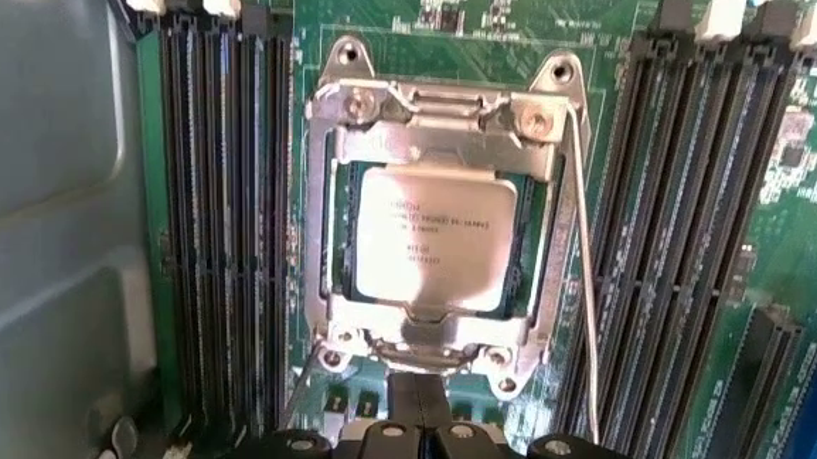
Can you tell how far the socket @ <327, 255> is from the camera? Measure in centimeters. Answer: I'd estimate 16.9 centimeters.
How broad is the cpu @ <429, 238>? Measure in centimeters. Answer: That'd be about 4.4 centimeters.
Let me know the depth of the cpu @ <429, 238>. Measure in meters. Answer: Estimated at 0.157 meters.
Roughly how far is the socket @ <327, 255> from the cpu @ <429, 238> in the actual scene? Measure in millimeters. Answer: The distance is about 32 millimeters.
